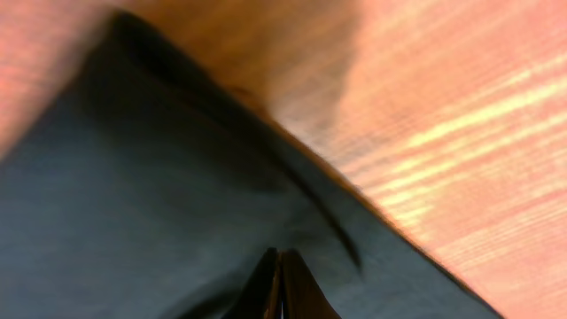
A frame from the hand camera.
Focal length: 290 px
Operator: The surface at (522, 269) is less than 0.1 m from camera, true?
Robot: No.
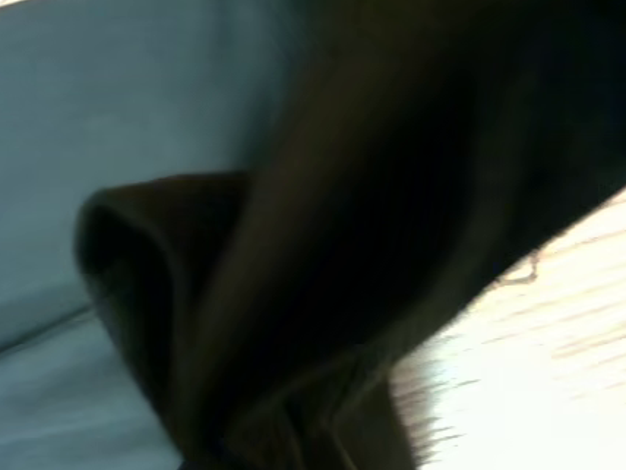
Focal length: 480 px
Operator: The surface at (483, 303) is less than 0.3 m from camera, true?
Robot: Yes.
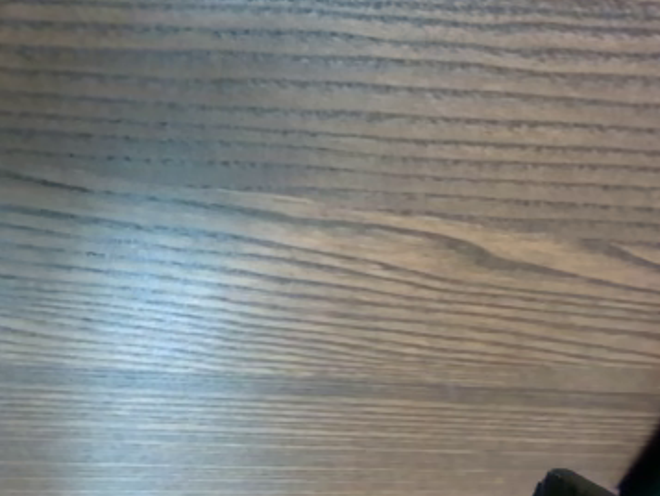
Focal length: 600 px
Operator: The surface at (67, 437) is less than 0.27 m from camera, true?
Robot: Yes.
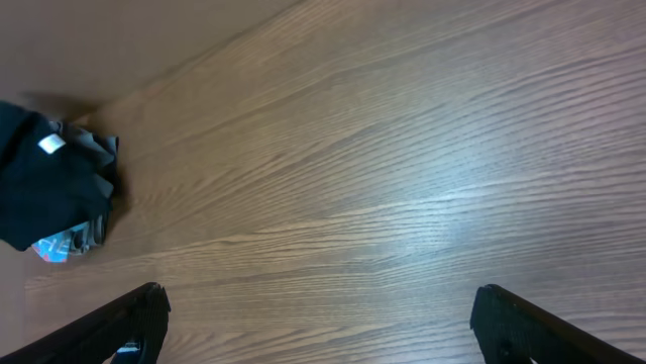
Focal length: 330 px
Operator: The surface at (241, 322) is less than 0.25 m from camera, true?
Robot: No.
